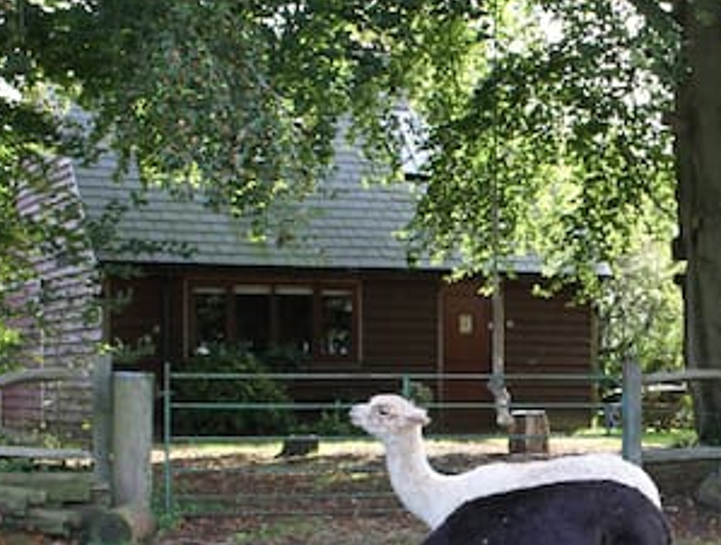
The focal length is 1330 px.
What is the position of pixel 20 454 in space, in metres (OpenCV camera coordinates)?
(-2.91, 1.57, 11.61)

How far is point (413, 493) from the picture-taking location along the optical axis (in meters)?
7.41

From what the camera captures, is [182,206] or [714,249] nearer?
[714,249]

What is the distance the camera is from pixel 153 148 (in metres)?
11.7

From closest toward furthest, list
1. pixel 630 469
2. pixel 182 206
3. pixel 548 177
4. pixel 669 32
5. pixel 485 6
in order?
pixel 630 469 → pixel 669 32 → pixel 485 6 → pixel 548 177 → pixel 182 206

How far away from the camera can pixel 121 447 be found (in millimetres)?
11591

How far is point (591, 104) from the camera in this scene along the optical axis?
1768cm

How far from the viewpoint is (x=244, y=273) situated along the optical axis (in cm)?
2389

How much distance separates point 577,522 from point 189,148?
4.55m

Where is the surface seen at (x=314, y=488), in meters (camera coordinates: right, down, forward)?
(-0.51, 2.43, 14.95)

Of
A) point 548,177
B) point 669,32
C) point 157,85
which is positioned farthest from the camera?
point 548,177

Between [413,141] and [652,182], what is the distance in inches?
237

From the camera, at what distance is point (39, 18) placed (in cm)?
1307

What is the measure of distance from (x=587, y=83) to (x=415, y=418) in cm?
1081

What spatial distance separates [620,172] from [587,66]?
329 centimetres

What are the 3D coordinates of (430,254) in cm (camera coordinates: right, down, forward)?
(114, -29, 2166)

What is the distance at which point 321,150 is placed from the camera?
48.4ft

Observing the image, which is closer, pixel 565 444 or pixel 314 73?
pixel 314 73

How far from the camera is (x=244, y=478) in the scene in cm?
1544

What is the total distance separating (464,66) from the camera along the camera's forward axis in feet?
63.9

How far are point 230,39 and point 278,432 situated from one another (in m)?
11.2

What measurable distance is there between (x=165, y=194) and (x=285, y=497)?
39.9ft

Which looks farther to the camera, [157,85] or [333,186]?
[333,186]
